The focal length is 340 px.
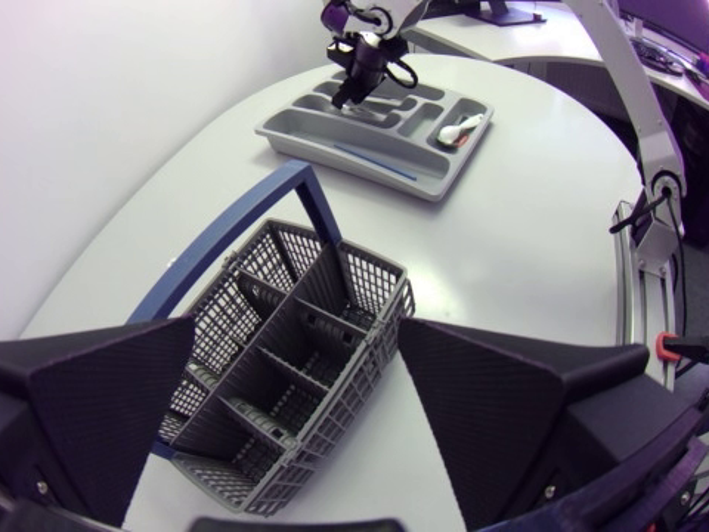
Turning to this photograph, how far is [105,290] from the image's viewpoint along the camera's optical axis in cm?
44.6

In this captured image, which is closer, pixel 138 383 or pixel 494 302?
pixel 138 383

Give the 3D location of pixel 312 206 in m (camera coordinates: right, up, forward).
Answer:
(-0.031, 0.044, 0.243)

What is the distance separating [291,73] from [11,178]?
912mm

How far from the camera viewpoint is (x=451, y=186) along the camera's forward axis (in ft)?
1.551

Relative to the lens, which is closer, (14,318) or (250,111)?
(14,318)

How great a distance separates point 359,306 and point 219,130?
583 mm

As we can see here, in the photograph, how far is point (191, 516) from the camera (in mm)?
247

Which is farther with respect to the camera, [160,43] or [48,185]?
[160,43]

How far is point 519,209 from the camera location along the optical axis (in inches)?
16.93

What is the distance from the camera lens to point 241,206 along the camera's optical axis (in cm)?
18.2

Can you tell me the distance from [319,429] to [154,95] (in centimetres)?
74.2

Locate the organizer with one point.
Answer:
[340,145]

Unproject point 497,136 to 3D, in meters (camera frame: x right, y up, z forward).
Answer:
(0.264, 0.222, 0.532)

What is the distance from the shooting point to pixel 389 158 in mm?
524

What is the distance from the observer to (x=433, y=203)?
45.9cm

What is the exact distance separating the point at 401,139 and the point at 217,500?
0.498m

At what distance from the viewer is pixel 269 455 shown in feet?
0.933
